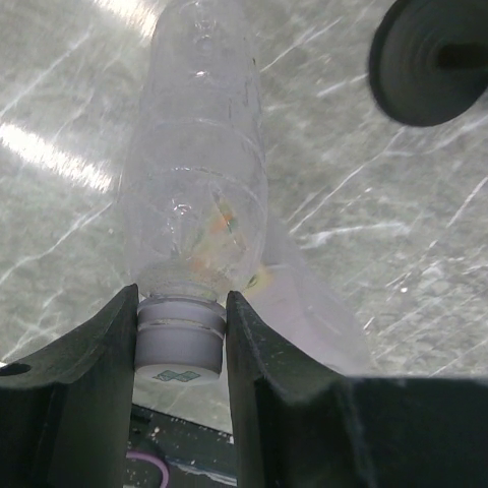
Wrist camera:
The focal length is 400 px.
If fog creeps into the image from the bottom edge, which of the bottle seen at (193, 187) or the white cap seen at (181, 329) is swallowed first? the white cap
Working up from the photo's lower edge, would the bottle seen at (193, 187) be met sooner than the white cap seen at (181, 329)? no
